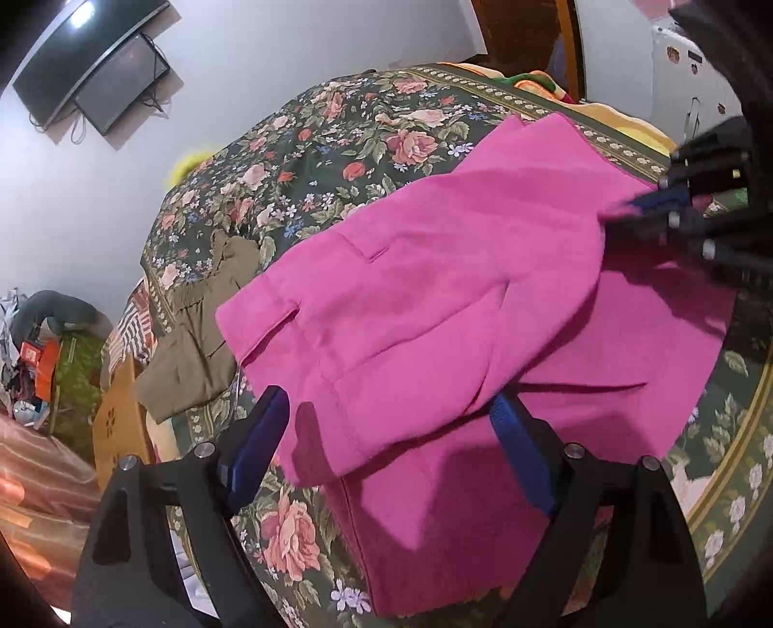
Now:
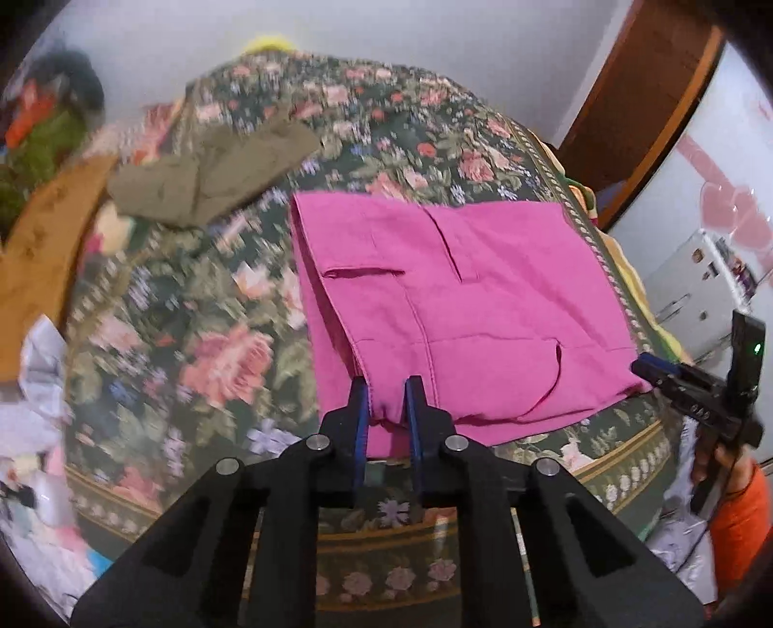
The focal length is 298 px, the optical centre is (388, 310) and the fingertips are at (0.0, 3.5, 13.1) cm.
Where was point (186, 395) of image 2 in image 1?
[274, 576]
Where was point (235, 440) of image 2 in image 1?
[320, 603]
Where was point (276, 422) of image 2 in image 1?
[343, 581]
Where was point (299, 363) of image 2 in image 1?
[335, 527]
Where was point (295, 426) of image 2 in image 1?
[357, 583]
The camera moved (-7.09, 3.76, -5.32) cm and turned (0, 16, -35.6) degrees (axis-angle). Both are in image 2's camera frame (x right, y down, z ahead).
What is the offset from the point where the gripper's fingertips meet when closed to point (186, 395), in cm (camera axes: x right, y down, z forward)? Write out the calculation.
In image 1: (274, 576)
Lens distortion: too large to triangulate
Estimated depth ≈ 14.1 cm
Right of the camera ≈ -12.0 cm
Down from the camera ≈ 5.0 cm
Offset = (right, down, depth) − fingertips = (-12.0, 5.0, 14.1) − (0.0, 3.5, 13.1) = (-12.0, 1.5, 1.0) cm
Between the fingers? no
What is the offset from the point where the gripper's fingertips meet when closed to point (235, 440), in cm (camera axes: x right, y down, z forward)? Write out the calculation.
In image 1: (320, 603)
Lens distortion: too large to triangulate
Estimated depth ≈ 12.8 cm
Right of the camera ≈ -7.9 cm
Down from the camera ≈ 6.7 cm
Offset = (right, down, depth) − fingertips = (-7.9, 6.7, 12.8) − (0.0, 3.5, 13.1) = (-7.9, 3.2, -0.3) cm
Between the fingers? no
